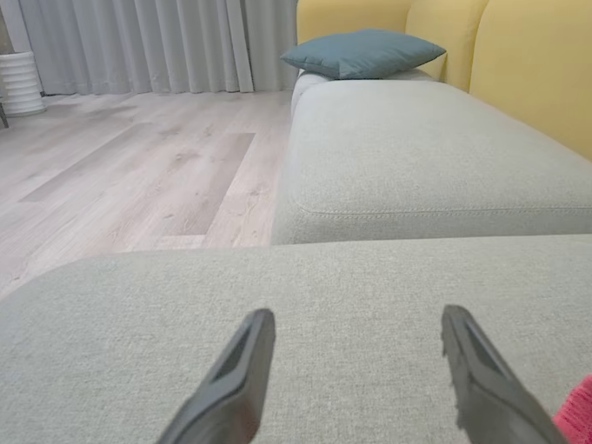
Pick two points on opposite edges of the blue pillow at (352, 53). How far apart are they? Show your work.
Actual size ≈ 63.1 cm
Endpoints: (285, 53), (443, 53)
Size in the image = 443 − 285 = 158 px
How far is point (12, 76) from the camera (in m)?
2.520
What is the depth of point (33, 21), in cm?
305.0
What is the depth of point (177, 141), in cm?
211.8
